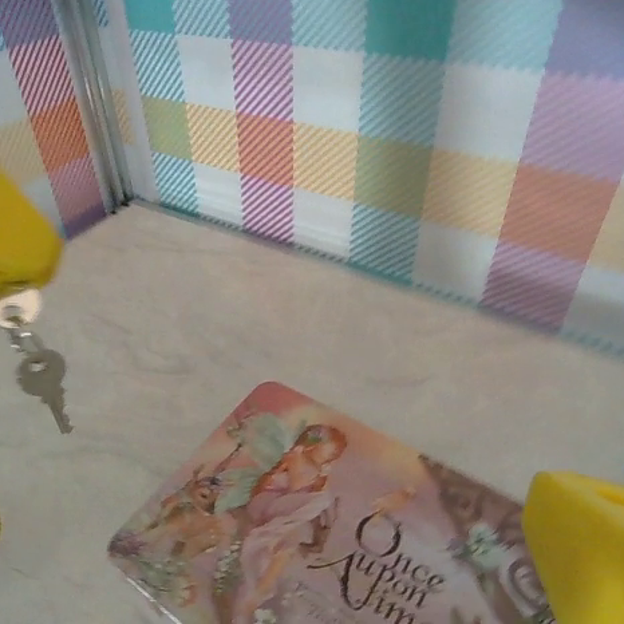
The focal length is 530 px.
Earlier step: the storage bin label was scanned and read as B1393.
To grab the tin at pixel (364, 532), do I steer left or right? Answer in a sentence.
The tin at pixel (364, 532) lies to the gripper's right.
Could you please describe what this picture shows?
A small metal key and a fairy-decorated item reading "Once upon a Time" are on a pale surface in front of a colourful checked backdrop, with yellow gripper fingers at the edges.
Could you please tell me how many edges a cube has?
A cube has twelve edges.
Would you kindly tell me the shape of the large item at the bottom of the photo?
Rectangular with rounded corners
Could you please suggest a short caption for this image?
A storybook fairy design and a little key beside a bright checked backdrop.
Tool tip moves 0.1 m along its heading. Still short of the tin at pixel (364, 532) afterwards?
Yep.
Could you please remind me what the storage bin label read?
B1393
